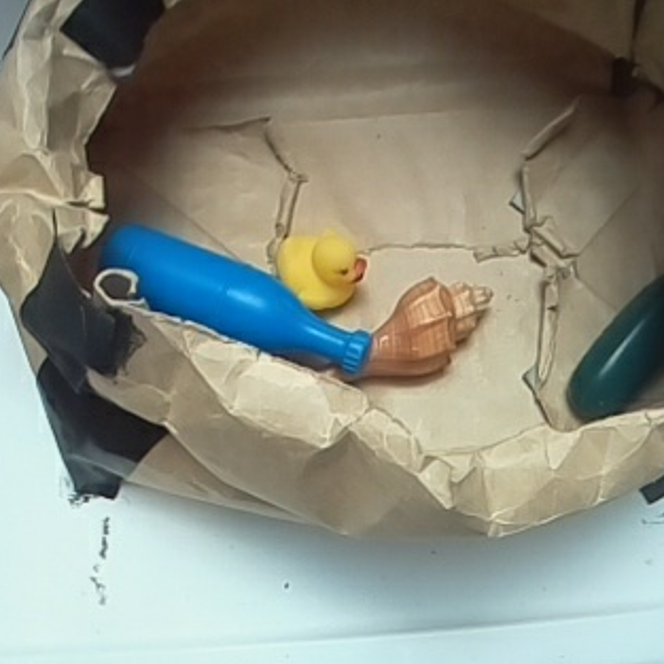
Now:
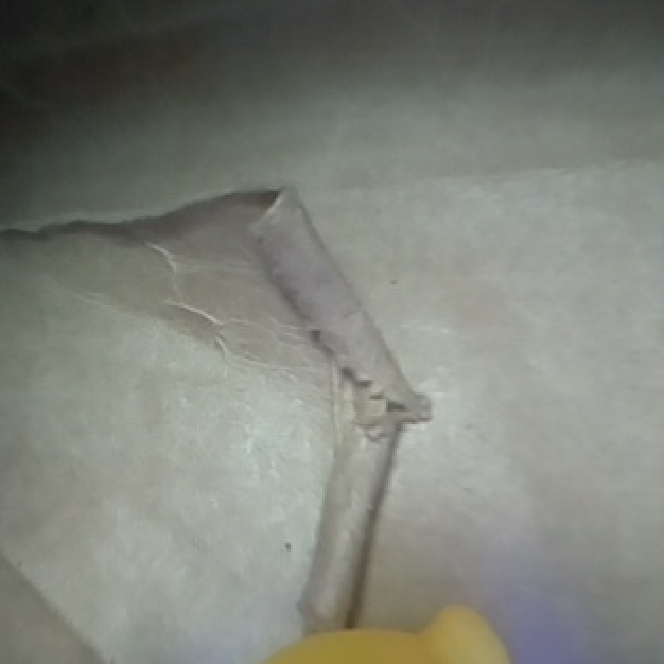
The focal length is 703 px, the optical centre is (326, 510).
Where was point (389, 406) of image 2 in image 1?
[298, 176]
